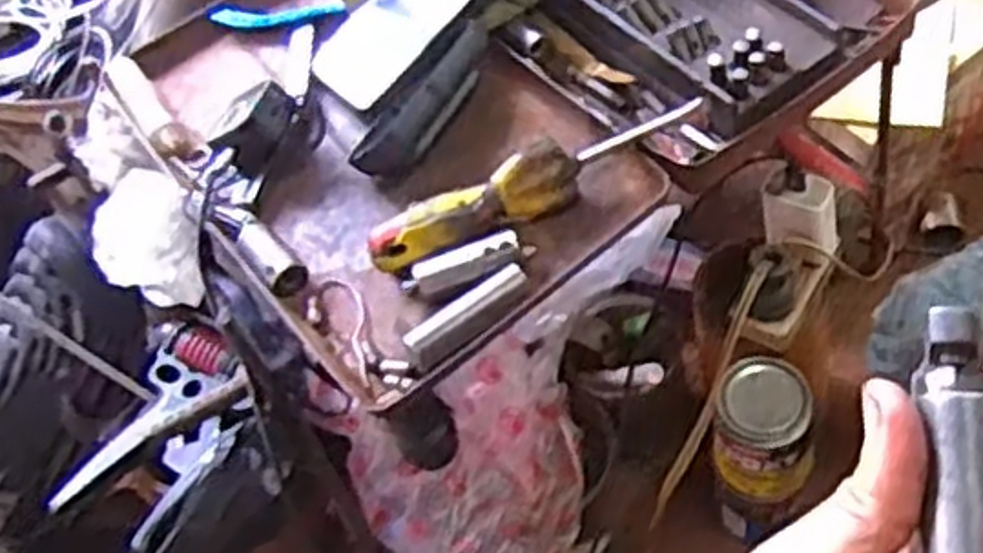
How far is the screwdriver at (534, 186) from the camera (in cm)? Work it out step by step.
Edge pixels: (373, 263), (701, 100)
Real size parallel to the image plane ≈ 20.3 cm
Apparent size = √((701 - 373)² + (263 - 100)²) = 366 px
Focal length ≈ 1120 px
Distance from the camera = focal length × real size / apparent size = 1120 × 20.3 / 366 = 62.1 cm
